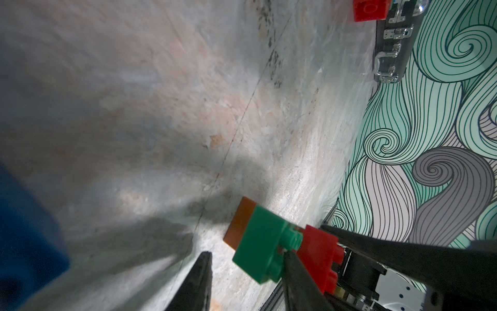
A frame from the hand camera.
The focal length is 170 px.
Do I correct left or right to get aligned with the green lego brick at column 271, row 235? right
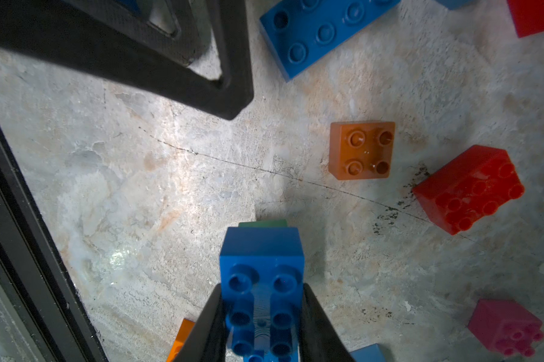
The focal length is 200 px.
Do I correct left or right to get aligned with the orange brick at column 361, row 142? right
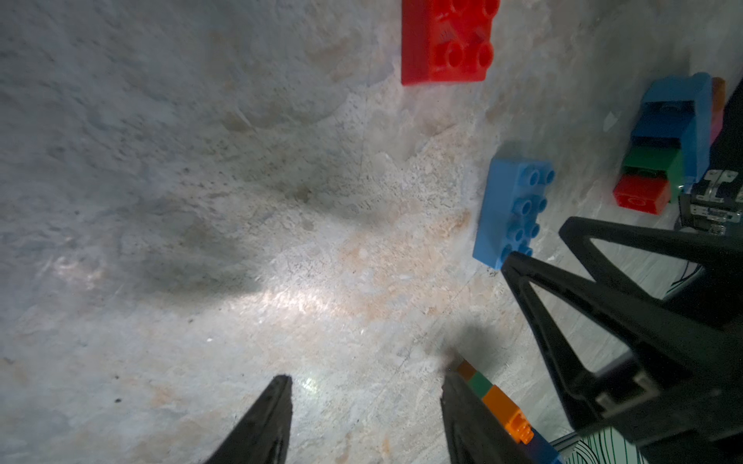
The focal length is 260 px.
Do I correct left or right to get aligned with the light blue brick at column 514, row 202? right
